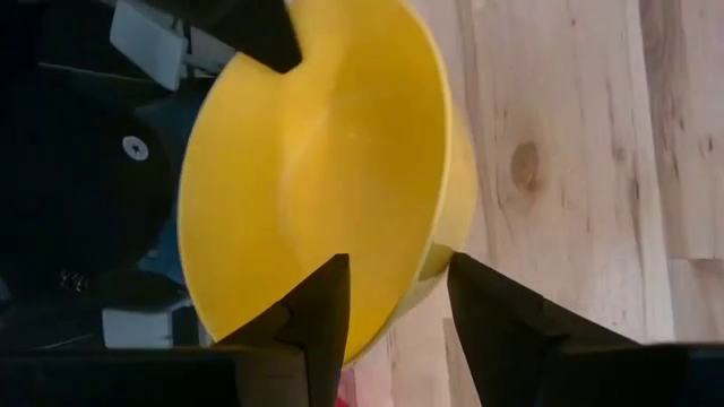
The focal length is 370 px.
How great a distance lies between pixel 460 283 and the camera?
92 mm

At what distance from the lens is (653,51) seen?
19.2 centimetres

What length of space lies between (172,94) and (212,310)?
0.871 m

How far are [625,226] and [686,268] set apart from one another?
0.034m

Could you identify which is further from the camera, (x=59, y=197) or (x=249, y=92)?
(x=59, y=197)

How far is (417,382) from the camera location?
28.4 centimetres

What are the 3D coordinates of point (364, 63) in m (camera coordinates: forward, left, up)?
(0.134, 0.002, 0.052)

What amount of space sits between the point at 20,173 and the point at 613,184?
0.806 meters

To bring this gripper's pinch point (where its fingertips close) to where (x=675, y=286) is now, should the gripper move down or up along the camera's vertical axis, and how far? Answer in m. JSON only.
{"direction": "down", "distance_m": 0.024}

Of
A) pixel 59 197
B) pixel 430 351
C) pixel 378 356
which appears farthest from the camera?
pixel 59 197

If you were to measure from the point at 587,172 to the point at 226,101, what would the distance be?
0.196 meters

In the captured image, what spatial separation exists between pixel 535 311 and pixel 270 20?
0.380ft

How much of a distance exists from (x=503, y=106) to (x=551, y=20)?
55 mm

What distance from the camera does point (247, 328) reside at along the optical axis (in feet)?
0.206

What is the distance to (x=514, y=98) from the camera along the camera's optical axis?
23.3cm

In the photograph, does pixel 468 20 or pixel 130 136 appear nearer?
pixel 468 20

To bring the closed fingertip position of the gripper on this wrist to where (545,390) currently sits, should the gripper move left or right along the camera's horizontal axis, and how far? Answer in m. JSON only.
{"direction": "right", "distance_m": 0.018}

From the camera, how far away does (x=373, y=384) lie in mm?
309

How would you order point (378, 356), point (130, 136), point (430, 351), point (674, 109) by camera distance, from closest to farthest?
point (674, 109) → point (430, 351) → point (378, 356) → point (130, 136)

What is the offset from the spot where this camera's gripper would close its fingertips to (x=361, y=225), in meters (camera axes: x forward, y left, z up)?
(0.037, 0.014, 0.011)

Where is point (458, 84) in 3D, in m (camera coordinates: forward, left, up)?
(0.254, -0.061, 0.085)

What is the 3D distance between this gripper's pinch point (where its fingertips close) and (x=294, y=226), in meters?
0.067

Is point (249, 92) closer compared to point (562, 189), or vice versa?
point (249, 92)

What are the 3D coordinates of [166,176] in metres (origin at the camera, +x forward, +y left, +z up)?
(0.782, 0.438, 0.063)

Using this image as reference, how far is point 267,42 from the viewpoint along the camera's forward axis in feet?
0.415

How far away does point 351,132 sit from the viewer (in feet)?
0.493

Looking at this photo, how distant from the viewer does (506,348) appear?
0.232 feet
